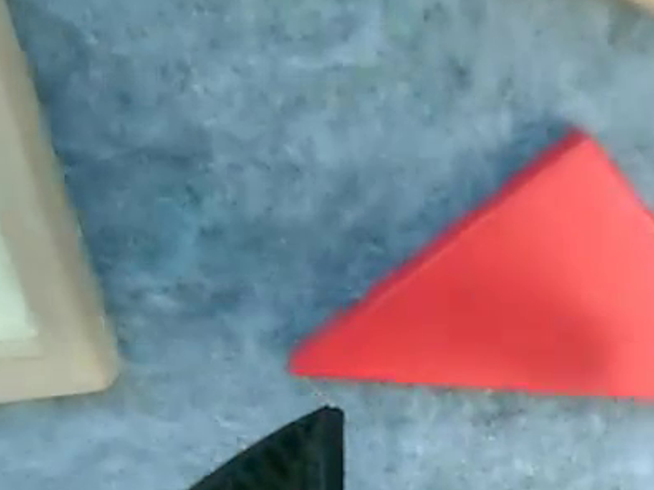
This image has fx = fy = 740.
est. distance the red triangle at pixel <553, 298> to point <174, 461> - 9 centimetres
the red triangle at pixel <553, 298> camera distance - 13 centimetres
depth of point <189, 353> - 15 centimetres
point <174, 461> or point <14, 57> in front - Point <14, 57>
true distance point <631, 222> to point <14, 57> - 11 centimetres
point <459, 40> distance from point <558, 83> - 2 centimetres
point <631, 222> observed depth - 12 centimetres
